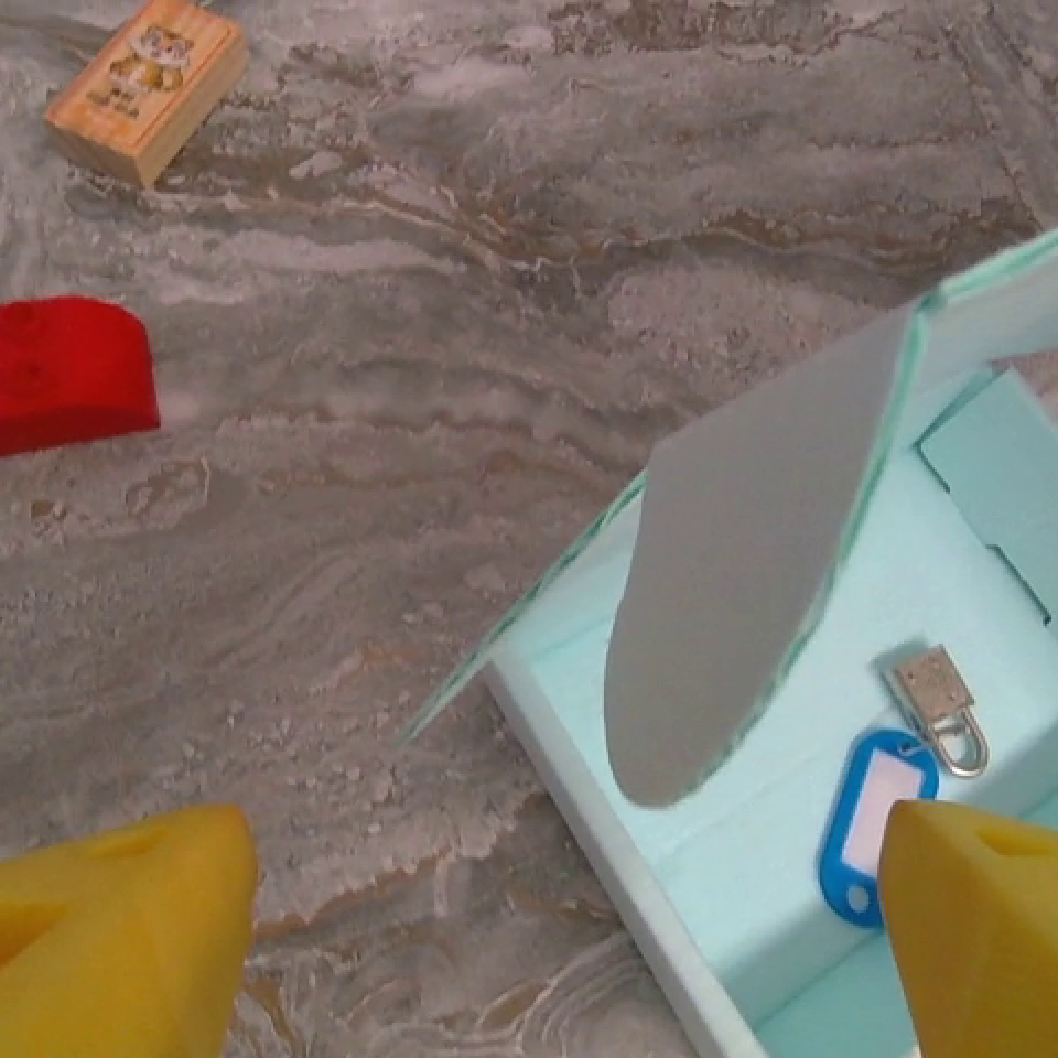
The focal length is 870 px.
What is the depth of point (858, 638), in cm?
23.3
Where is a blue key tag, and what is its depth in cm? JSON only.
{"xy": [891, 765], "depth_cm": 21.9}
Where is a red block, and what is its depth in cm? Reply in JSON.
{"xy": [20, 375], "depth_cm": 20.7}
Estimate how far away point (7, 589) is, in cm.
20.7
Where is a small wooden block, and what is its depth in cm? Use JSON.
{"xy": [124, 120], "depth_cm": 24.5}
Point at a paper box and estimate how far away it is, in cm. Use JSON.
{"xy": [966, 497], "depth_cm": 24.8}
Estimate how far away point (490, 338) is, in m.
0.25
